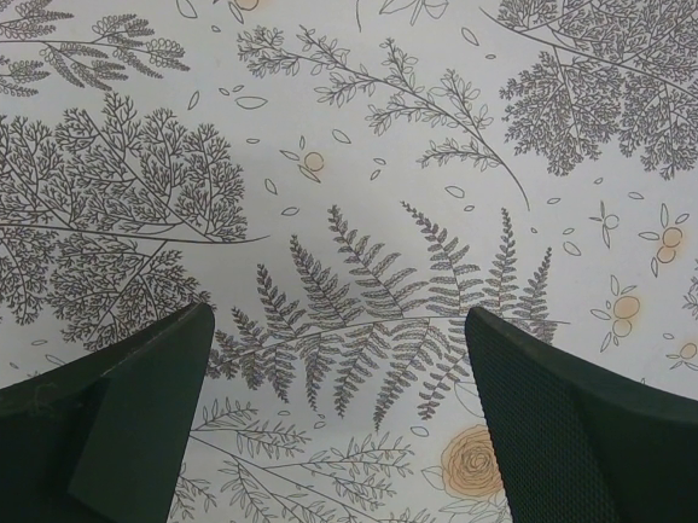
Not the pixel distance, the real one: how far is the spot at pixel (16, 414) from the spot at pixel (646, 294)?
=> 24 centimetres.
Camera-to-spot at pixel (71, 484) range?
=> 7 centimetres.
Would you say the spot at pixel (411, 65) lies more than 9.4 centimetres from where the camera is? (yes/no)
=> Yes.
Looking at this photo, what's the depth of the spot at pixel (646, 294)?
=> 22 centimetres.
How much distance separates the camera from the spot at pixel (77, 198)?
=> 17 centimetres.
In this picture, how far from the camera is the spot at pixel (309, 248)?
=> 19 centimetres.
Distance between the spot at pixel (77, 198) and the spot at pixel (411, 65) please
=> 14 centimetres.
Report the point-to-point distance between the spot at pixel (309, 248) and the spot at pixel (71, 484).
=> 13 centimetres.
